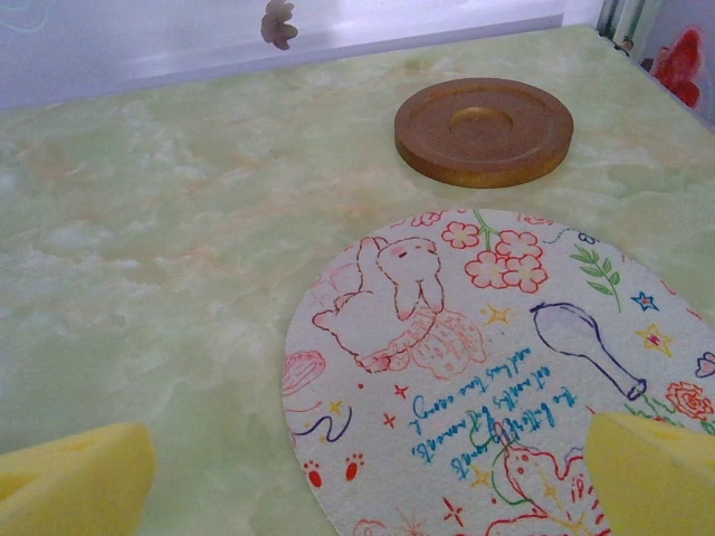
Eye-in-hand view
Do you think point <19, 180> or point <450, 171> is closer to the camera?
Point <450, 171>
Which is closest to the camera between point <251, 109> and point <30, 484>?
Point <30, 484>
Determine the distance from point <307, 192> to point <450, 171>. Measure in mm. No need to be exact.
Approx. 85 mm
